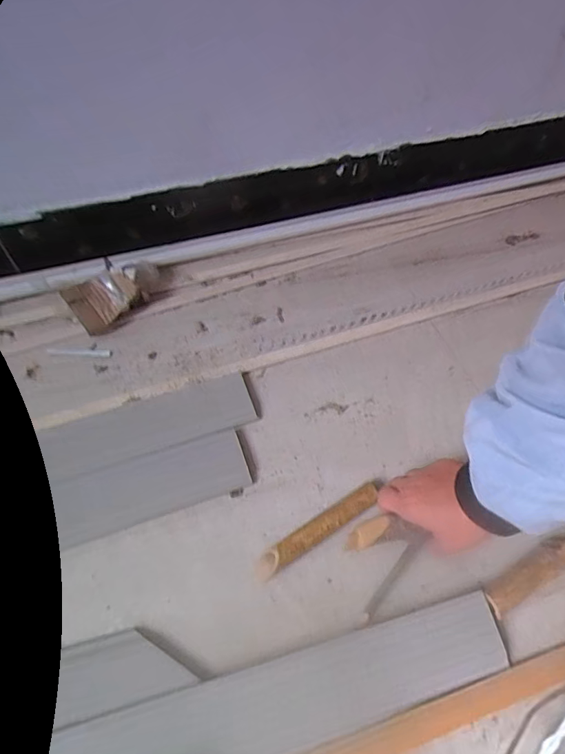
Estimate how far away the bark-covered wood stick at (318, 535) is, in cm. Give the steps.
Edge pixels: (257, 571), (379, 487)
True size ≈ 16.4 cm
Apparent size = √((379 - 257)² + (571 - 487)²) = 148 px
Focal length ≈ 450 px
Depth = focal length × true size / apparent size = 450 × 16.4 / 148 = 49.9 cm
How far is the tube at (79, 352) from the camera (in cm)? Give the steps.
Edge pixels: (46, 351), (112, 354)
True size ≈ 9.2 cm
Apparent size = √((112 - 46)² + (354 - 351)²) = 66 px
Depth = focal length × true size / apparent size = 450 × 9.2 / 66 = 62.7 cm
